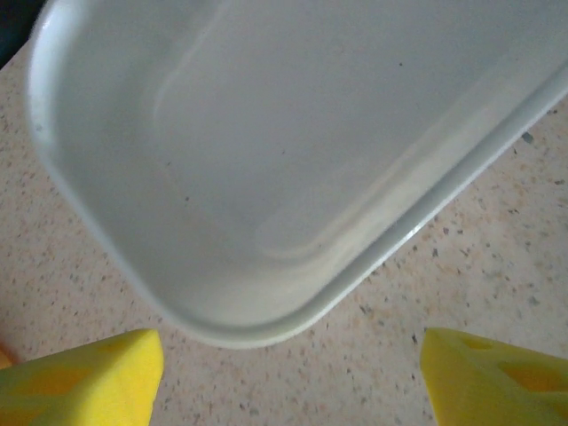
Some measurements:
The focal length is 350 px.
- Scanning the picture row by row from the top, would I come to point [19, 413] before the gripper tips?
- no
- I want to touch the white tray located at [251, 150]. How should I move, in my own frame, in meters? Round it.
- left by 0.02 meters; up by 0.02 meters; forward by 0.11 meters
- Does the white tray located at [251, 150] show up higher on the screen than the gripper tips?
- yes
